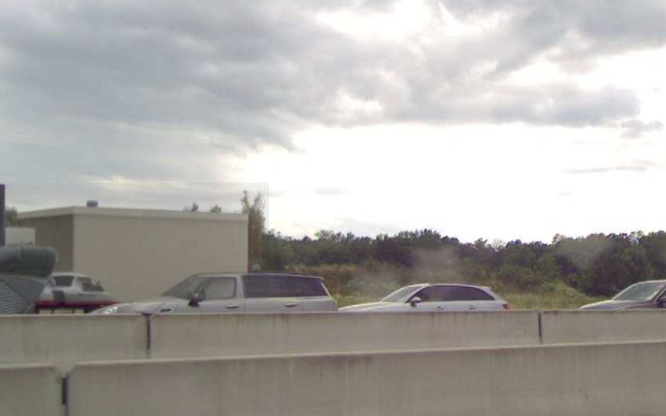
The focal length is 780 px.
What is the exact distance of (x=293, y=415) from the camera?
6208 mm

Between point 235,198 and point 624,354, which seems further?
point 235,198

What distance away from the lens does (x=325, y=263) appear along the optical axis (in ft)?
206

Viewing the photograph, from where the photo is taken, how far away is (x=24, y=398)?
5611 millimetres

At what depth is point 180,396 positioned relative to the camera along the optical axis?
19.5 feet

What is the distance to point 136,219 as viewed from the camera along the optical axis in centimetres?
2379

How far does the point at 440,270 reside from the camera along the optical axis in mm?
66584

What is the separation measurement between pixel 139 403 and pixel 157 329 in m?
4.52

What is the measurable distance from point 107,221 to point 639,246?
55.1 m

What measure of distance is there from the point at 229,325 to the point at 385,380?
4.46 metres

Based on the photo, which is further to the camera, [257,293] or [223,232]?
[223,232]

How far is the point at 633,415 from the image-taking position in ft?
24.3

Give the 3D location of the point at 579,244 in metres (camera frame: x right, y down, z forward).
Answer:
(22.91, 3.19, 70.04)

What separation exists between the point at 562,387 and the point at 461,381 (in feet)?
3.71

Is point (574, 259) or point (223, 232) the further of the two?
point (574, 259)

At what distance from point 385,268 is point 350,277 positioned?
3611 mm

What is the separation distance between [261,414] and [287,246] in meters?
47.4

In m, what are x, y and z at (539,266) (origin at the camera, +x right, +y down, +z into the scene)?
(19.14, 5.13, 70.29)

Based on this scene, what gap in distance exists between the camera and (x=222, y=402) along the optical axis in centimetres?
606

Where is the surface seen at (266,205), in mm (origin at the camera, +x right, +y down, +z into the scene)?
(-1982, -68, 24989)

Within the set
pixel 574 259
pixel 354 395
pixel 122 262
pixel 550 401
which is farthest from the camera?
pixel 574 259

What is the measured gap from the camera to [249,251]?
81.7 ft

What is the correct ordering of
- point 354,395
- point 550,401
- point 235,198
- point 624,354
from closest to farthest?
point 354,395 < point 550,401 < point 624,354 < point 235,198
